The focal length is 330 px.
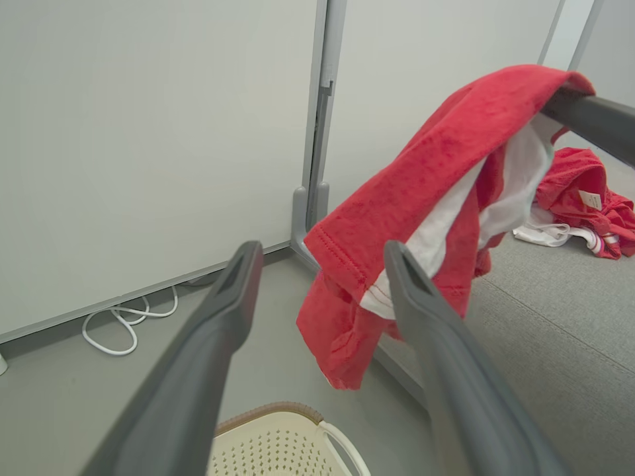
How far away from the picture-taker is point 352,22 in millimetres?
705

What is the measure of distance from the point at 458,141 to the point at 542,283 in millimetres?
357

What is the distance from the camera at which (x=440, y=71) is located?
3.133 ft

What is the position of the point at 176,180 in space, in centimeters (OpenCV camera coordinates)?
(-27.8, -11.5, 65.5)

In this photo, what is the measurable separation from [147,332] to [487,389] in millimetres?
797

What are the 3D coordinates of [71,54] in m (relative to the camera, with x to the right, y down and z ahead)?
(-0.360, -0.269, 0.466)

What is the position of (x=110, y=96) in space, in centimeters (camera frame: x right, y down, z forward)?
(-33.3, -22.9, 52.1)

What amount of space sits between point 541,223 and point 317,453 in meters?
0.47

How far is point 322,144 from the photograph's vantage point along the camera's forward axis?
83.5 centimetres

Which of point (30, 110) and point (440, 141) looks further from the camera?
point (30, 110)

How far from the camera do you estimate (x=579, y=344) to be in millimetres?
339

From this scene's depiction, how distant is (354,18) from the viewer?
70.5 cm

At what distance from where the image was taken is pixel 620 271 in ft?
1.34

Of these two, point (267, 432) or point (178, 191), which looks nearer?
point (267, 432)

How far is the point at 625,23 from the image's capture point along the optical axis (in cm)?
101.2

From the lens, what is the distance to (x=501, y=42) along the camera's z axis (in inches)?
41.70

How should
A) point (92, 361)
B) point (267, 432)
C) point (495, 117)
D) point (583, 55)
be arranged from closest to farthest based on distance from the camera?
point (495, 117) < point (267, 432) < point (92, 361) < point (583, 55)

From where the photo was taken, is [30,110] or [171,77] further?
[171,77]

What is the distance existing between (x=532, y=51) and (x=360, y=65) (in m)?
0.92

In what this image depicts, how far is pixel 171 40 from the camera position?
0.53 m

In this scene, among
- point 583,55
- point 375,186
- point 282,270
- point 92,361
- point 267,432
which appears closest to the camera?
point 375,186

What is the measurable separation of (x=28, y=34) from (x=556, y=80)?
0.62 m

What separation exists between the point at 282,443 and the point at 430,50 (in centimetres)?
100.5
